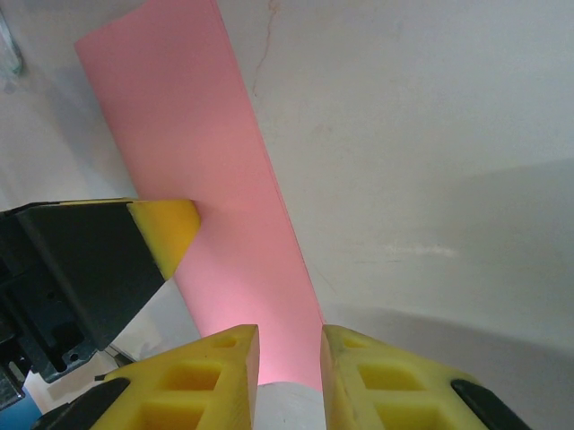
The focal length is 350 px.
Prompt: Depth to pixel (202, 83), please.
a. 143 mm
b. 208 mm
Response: a.

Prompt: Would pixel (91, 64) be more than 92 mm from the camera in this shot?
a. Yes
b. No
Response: a.

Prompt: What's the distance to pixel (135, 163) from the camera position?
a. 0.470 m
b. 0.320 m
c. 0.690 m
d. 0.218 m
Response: d.

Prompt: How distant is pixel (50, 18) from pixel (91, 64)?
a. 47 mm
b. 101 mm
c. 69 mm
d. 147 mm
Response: a.

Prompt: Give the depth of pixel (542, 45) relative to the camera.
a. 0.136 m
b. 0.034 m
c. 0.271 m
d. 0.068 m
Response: d.

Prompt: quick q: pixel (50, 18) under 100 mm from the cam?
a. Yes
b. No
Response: b.

